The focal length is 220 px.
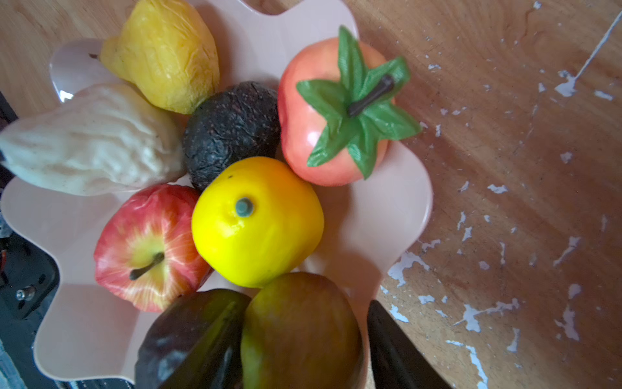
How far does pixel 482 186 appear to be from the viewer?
0.501ft

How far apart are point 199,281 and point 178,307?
0.020m

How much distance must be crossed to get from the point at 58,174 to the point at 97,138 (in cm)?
2.3

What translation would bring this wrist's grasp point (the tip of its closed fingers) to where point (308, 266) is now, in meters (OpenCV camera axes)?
(0.004, 0.000, 0.055)

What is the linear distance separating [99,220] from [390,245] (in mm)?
210

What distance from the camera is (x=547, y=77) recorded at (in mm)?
149

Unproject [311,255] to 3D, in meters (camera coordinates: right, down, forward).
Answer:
(0.005, 0.044, 0.150)

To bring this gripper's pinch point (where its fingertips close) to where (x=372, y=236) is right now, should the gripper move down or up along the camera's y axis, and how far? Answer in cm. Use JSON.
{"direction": "up", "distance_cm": 2.6}

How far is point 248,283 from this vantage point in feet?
0.339

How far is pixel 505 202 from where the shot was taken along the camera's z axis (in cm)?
14.9

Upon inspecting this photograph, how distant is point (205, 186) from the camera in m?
0.138

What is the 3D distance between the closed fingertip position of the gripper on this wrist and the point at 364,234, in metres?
0.052

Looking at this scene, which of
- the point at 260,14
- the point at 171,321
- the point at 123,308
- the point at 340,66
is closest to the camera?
the point at 340,66

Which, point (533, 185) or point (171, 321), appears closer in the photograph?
point (171, 321)

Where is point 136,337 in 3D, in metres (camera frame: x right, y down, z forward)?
(-0.116, 0.097, 0.151)

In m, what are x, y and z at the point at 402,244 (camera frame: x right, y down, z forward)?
(0.046, 0.025, 0.102)

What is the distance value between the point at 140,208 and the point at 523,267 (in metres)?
0.240

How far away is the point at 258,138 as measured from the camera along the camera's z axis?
129mm

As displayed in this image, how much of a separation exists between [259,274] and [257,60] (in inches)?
5.16

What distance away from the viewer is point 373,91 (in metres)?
0.073

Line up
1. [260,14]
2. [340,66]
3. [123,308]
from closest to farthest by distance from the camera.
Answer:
[340,66], [260,14], [123,308]

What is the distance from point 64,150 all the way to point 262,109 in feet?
0.319

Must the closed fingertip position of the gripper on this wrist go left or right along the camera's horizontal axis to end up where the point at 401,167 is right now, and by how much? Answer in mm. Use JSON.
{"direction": "right", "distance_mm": 47}

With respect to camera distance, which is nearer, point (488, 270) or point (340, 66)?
point (340, 66)

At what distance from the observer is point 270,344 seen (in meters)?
0.076

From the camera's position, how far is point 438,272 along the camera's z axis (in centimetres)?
15.5
